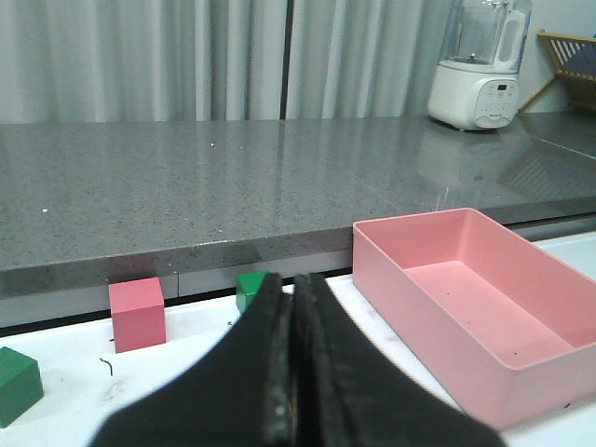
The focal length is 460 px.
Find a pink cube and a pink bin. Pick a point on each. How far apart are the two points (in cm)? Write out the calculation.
Pink cube: at (135, 300), depth ≈ 55.2 cm
Pink bin: at (497, 316), depth ≈ 67.4 cm
Offset across the image ≈ 49.0 cm
Depth offset = 67.4 - 55.2 = 12.2 cm
Distance = √(offset across the image² + depth offset²) = √(49.0² + 12.2²) = 50.5 cm
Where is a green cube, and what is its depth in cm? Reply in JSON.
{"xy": [21, 390], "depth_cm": 45.8}
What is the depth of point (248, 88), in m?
1.239
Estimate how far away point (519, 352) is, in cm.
60.5
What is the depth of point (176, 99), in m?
1.169
